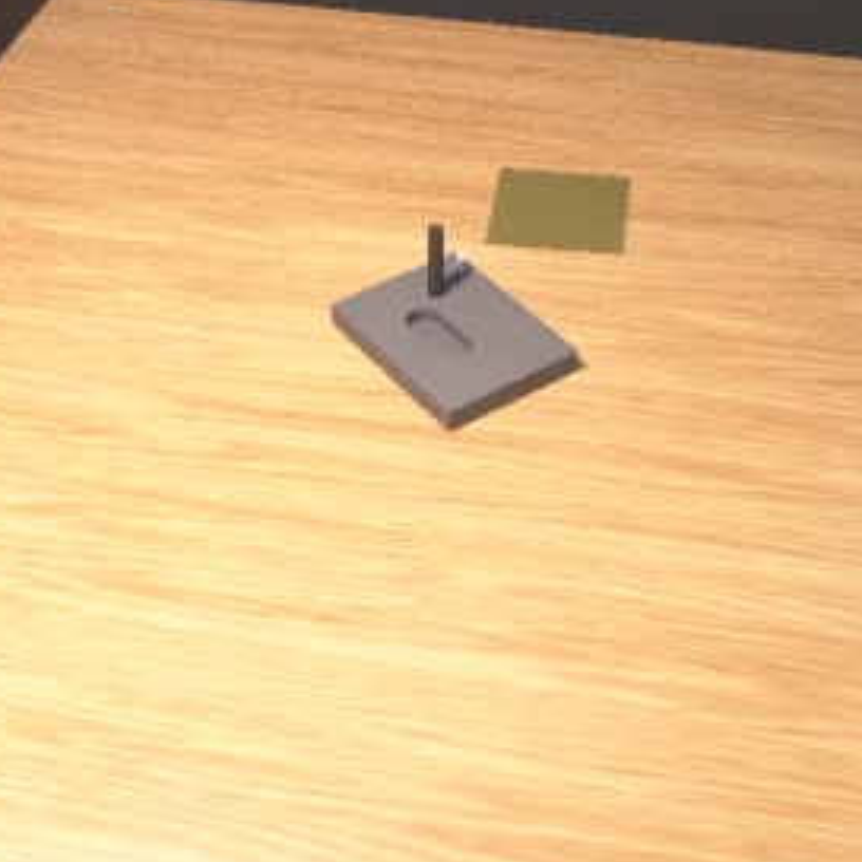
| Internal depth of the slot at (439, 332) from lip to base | 0.9 centimetres |
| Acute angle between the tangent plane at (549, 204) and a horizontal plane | 0 deg |
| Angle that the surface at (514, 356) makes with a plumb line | 90 deg |
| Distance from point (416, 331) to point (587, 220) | 17.0 centimetres |
